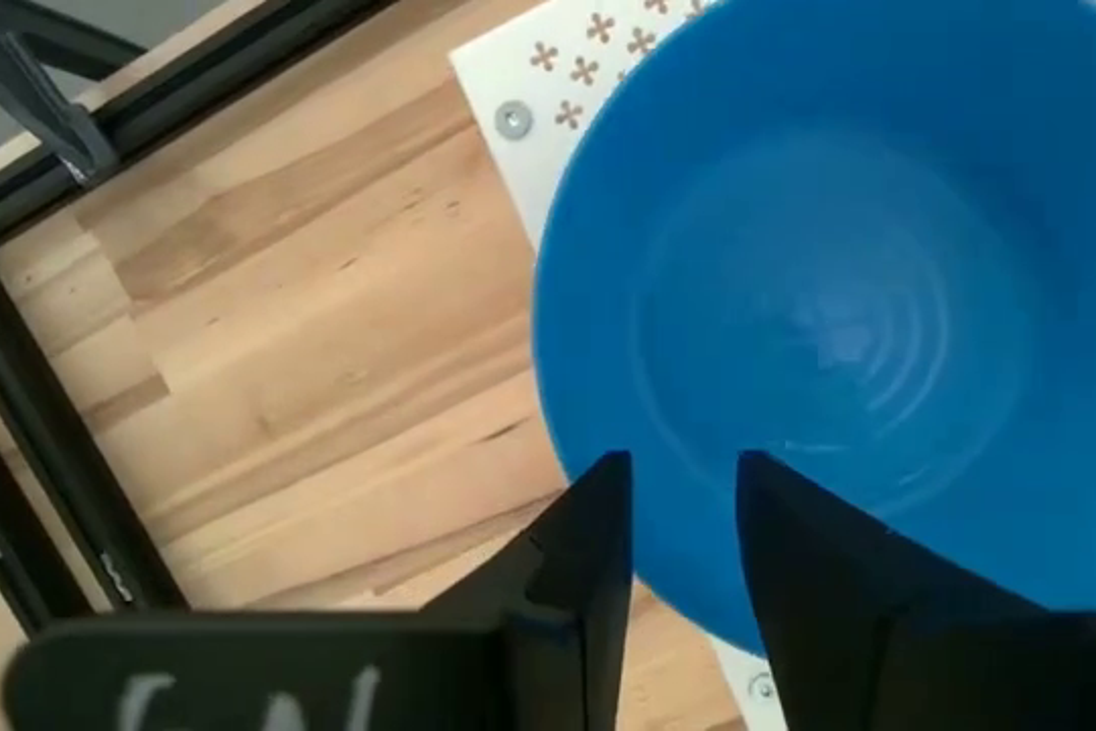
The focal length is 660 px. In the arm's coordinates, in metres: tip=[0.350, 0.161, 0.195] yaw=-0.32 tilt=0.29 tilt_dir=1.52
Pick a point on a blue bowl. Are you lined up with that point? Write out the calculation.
Blue bowl: pixel (900, 262)
Spot straight below the gripper: (686, 382)
Error right in the image ≈ 0.053 m
Error up in the image ≈ 0.042 m
Image right, in the arm's axes = (cos(yaw), sin(yaw)) = (cos(-0.32), sin(-0.32)) = (0.949, -0.315)
Image up, in the arm's axes = (-sin(yaw), cos(yaw)) = (0.315, 0.949)
Move = error right * image right + error up * image up = 0.053 * (0.949, -0.315) + 0.042 * (0.315, 0.949) = (0.064, 0.023) m
Target = tip + move = (0.350, 0.161) + (0.064, 0.023) = (0.414, 0.184) m
Distance to move = sqrt(0.064^2 + 0.023^2) = 0.068 m
Lined up (within 0.02 m)? 0.068 >= 0.02, so no
